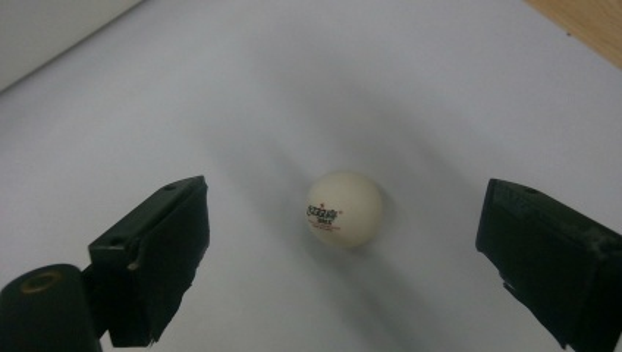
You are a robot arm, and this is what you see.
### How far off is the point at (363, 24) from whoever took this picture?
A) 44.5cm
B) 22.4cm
B) 22.4cm

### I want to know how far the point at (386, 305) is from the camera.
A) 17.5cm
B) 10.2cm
A) 17.5cm

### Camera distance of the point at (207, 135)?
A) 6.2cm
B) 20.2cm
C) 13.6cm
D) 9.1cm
B) 20.2cm

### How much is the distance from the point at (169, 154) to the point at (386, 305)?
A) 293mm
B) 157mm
B) 157mm

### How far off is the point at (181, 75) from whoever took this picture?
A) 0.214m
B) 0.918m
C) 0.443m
A) 0.214m

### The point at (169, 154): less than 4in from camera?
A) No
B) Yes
A) No

